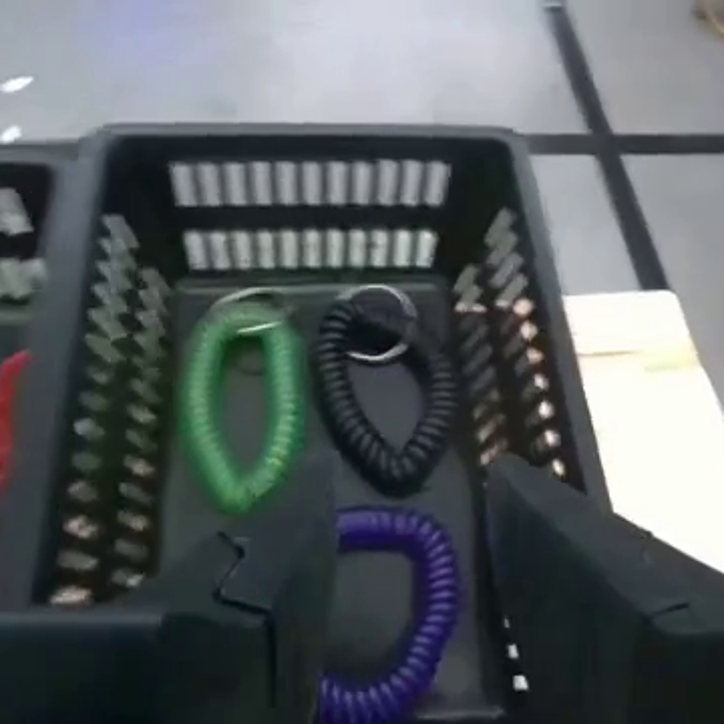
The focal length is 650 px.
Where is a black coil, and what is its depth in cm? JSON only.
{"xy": [360, 324], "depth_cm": 19.2}
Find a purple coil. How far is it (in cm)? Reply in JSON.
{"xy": [375, 529], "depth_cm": 16.4}
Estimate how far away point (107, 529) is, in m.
0.142
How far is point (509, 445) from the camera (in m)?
0.165
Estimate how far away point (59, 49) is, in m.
1.625
